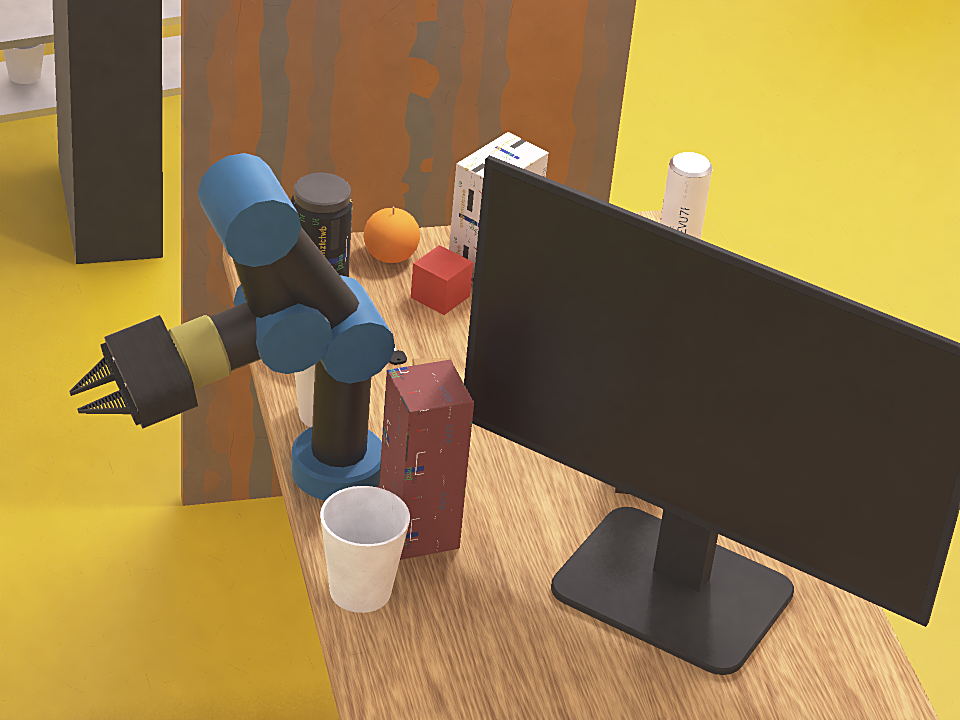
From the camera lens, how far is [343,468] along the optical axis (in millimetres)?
2555

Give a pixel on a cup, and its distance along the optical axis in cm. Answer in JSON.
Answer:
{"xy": [363, 545], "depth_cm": 236.0}

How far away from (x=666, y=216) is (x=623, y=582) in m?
0.61

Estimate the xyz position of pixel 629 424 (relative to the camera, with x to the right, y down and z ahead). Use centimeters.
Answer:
(15.1, 6.5, 239.9)

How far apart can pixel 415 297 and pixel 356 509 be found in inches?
18.79

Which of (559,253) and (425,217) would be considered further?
(425,217)

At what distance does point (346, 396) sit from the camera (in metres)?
2.50

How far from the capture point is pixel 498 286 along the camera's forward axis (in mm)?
2397

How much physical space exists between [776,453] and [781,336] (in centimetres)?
13.7

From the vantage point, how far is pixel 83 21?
3718mm

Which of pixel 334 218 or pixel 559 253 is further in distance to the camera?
pixel 334 218

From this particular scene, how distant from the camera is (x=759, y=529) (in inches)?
93.67

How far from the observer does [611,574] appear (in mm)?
2494

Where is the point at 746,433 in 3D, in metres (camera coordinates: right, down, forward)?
(0.260, 0.072, 2.323)

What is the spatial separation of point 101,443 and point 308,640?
1.718 feet

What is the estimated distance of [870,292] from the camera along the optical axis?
412.2 centimetres

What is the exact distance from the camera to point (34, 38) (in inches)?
167.16

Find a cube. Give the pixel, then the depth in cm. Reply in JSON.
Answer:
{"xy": [441, 279], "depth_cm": 281.2}

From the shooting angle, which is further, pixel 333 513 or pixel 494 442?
pixel 494 442
